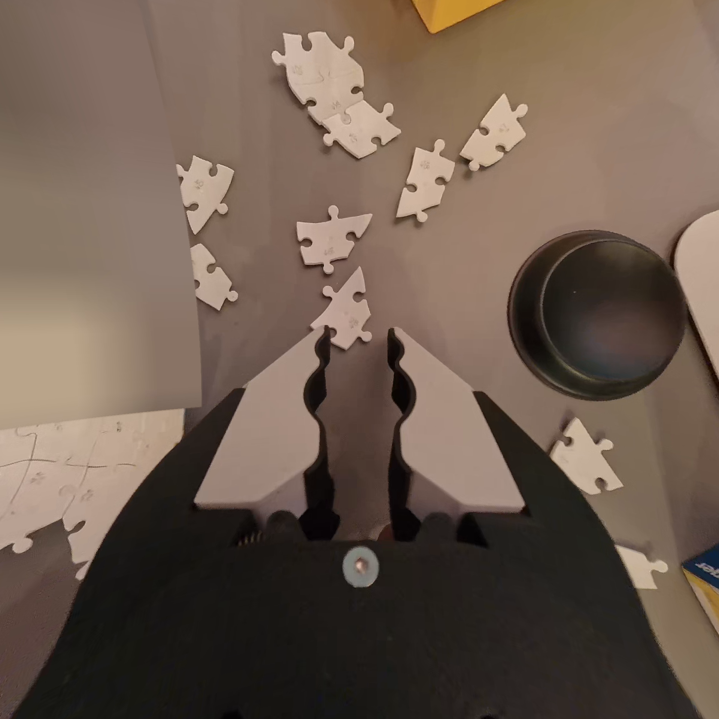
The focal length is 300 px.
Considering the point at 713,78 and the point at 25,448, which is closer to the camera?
the point at 25,448

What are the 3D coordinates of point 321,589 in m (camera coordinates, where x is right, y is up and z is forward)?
(-0.006, -0.036, 0.047)

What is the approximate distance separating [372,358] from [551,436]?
103 millimetres

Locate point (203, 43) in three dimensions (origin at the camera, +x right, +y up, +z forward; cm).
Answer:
(-8.8, 17.8, 17.0)

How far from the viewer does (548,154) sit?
0.549 feet

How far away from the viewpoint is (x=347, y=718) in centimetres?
3.6

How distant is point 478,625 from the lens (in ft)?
0.14

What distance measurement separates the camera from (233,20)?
17.1 centimetres

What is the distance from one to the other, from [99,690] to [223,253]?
166 mm

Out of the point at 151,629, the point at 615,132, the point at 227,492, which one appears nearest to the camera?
the point at 151,629

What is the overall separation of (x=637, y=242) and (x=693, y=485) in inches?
5.10

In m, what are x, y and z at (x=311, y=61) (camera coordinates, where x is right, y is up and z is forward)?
(-0.026, 0.163, 0.164)

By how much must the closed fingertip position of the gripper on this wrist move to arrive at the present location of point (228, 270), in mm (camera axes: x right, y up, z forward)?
(-72, 33, 12)

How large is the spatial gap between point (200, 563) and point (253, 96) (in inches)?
8.62

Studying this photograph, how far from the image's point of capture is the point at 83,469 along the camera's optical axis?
0.15m

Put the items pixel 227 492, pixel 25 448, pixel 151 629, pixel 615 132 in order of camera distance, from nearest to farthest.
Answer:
pixel 151 629 → pixel 227 492 → pixel 25 448 → pixel 615 132

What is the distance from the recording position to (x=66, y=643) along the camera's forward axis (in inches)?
1.75

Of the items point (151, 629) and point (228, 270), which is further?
point (228, 270)

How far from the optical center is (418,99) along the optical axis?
0.17 metres

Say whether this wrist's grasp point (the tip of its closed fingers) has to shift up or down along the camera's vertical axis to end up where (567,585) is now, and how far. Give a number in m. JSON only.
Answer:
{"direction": "down", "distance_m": 0.053}

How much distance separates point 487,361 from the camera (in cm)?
16.2

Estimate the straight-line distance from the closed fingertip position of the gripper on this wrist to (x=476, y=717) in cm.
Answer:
13.0

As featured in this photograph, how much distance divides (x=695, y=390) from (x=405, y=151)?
0.20 metres

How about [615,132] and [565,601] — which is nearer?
[565,601]

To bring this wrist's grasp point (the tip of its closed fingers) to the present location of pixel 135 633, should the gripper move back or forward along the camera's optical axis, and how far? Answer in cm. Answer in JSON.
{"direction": "back", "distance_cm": 11.0}

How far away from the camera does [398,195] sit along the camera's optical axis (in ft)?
0.55

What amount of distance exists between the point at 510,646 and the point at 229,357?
0.16 metres
